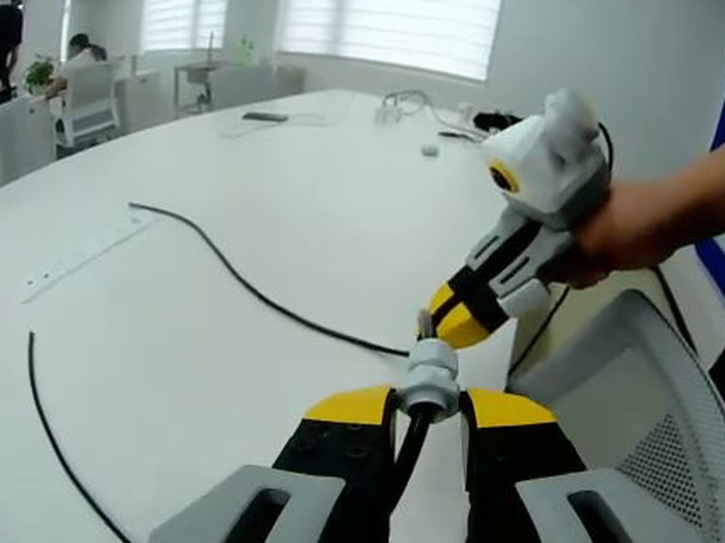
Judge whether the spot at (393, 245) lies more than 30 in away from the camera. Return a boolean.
False
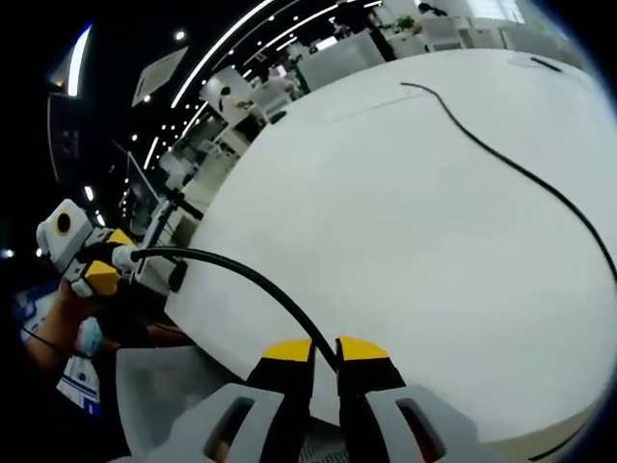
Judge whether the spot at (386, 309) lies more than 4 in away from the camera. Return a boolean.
True
